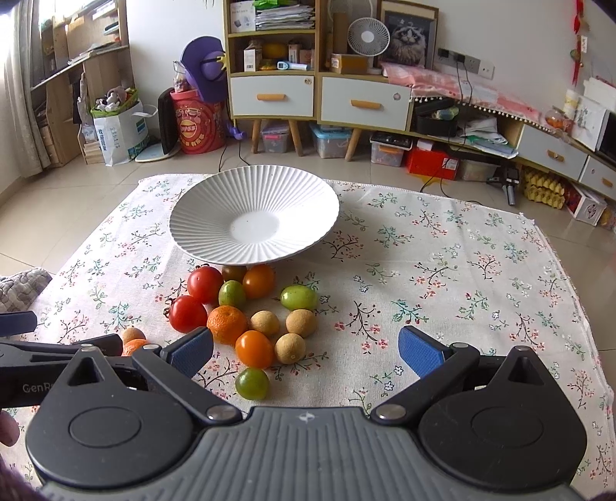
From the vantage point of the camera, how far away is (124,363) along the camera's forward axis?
0.074m

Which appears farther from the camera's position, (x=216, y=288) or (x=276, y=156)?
(x=276, y=156)

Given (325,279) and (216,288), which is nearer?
(216,288)

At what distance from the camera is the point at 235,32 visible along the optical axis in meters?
0.850

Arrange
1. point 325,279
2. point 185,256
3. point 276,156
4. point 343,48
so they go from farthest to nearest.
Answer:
point 276,156, point 343,48, point 185,256, point 325,279

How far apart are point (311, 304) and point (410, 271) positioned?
0.423 feet

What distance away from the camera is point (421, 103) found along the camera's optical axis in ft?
3.042

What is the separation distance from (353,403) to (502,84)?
1.530m

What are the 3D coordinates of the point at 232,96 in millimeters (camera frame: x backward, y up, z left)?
(-1031, 691, 305)

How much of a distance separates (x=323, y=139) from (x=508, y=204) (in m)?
0.873

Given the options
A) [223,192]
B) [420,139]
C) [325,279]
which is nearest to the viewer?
[325,279]

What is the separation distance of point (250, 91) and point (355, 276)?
1.041 m

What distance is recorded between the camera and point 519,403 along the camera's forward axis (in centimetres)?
4.8

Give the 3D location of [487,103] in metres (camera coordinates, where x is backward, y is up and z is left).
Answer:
(-0.853, 0.636, -0.733)

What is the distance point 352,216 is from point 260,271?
0.537ft

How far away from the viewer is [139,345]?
7.98 inches

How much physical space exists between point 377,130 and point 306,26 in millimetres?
541

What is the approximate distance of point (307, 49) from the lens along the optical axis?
3.251 feet

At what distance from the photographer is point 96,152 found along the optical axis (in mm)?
1287

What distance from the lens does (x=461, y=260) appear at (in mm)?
327

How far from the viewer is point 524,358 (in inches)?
2.71

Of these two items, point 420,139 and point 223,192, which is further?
point 420,139

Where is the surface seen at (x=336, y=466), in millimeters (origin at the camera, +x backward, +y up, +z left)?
(-40, -36, -5)
